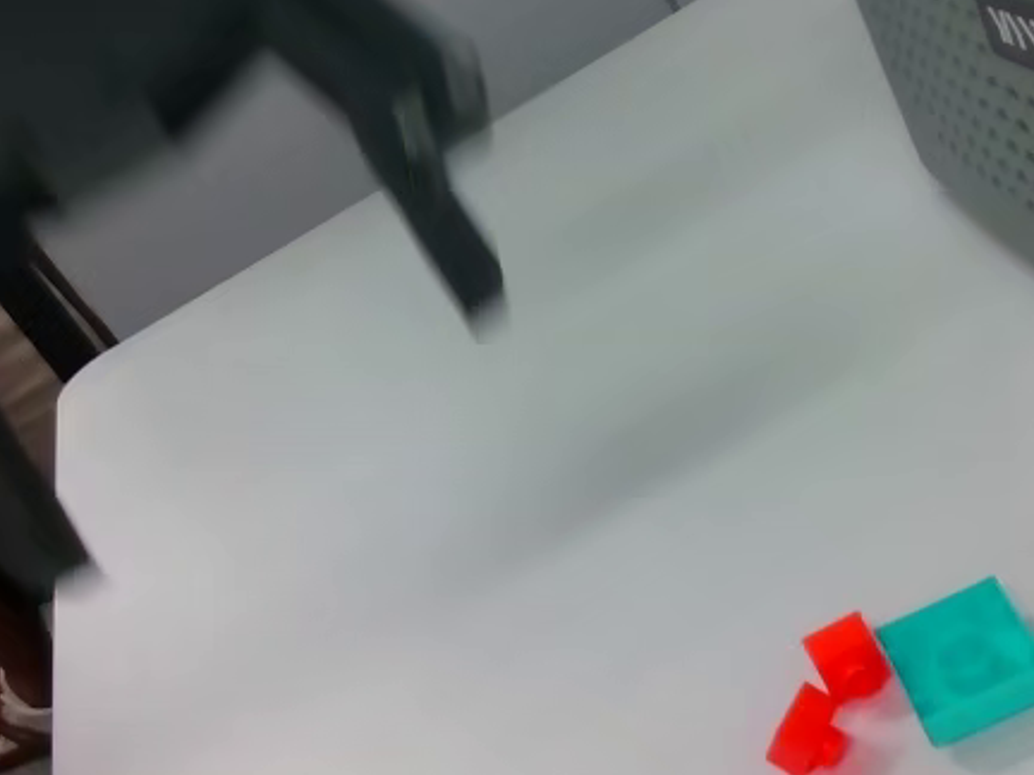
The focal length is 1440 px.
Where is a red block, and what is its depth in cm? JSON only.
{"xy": [846, 651], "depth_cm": 34.6}
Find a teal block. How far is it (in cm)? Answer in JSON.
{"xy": [968, 658], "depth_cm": 33.4}
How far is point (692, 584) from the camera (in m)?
0.41
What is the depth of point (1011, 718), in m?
0.33
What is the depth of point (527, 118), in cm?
72.9
